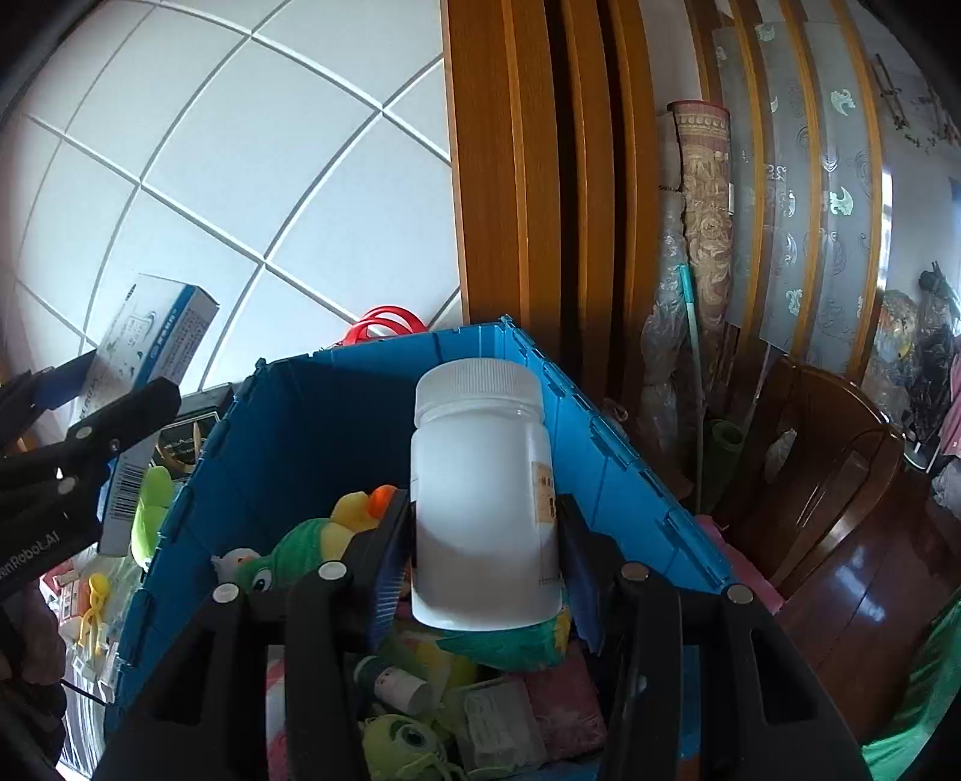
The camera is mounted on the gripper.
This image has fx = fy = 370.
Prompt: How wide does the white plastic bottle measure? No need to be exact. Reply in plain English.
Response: It measures about 4cm.

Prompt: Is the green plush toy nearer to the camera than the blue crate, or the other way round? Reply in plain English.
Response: The green plush toy, by the look of it.

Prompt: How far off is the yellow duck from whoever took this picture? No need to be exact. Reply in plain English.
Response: 32cm.

